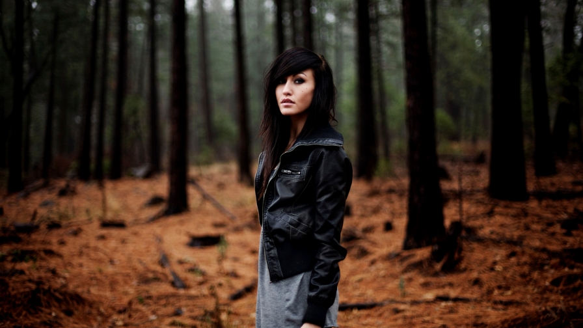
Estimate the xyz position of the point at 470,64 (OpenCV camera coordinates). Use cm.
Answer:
(1052, -586, 2041)

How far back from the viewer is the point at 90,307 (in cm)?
421

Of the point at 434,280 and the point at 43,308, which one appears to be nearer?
the point at 43,308

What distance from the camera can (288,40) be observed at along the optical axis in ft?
66.7

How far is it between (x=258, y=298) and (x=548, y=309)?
2.96m

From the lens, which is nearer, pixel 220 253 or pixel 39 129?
pixel 220 253

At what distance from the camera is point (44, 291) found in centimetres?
392

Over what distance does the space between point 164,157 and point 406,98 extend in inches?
1224

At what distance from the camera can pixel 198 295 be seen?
4996 mm

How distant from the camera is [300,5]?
773 inches

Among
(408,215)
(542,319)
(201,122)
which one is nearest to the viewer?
(542,319)

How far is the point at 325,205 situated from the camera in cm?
175

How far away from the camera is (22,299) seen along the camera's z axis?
3684 mm

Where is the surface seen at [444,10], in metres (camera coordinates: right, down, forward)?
(8.56, -8.64, 19.52)

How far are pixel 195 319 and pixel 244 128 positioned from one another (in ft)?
35.6

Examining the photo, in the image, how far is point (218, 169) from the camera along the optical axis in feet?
68.0

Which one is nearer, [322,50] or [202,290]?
[202,290]

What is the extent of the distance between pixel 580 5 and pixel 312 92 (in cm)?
1169

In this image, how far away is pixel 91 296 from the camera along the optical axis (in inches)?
177

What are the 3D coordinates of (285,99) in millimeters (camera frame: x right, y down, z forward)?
(-31, -364, 1953)

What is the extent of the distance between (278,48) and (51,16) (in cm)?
804

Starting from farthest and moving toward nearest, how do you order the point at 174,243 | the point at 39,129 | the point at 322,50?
the point at 322,50 → the point at 39,129 → the point at 174,243

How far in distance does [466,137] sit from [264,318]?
91.2ft
